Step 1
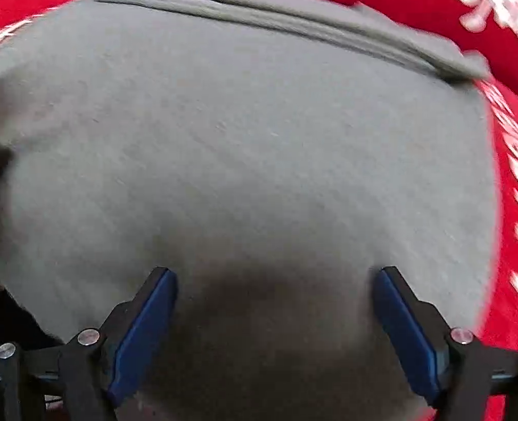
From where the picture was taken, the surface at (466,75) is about 19.5 centimeters away.
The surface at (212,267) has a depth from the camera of 11.1 centimeters.
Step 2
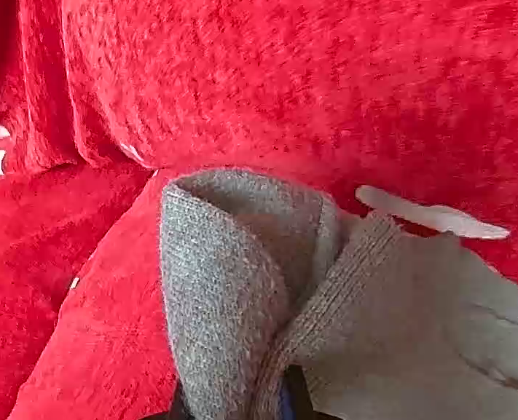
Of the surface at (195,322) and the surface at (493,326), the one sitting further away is the surface at (493,326).
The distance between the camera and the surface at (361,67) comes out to 17.8 centimeters.
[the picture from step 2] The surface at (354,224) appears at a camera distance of 14.5 centimeters.
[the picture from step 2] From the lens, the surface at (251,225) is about 13.7 centimeters away.
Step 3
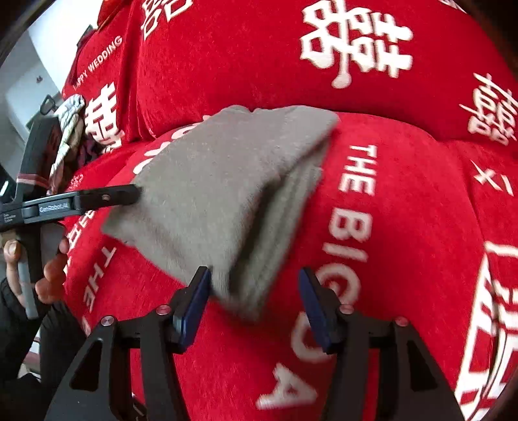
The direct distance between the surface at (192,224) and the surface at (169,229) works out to 2.3 centimeters.
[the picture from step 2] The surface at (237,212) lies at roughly 13.8 centimeters from the camera.
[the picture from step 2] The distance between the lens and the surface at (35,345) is 31.9 centimeters.
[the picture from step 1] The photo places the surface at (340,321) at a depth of 10.4 centimeters.
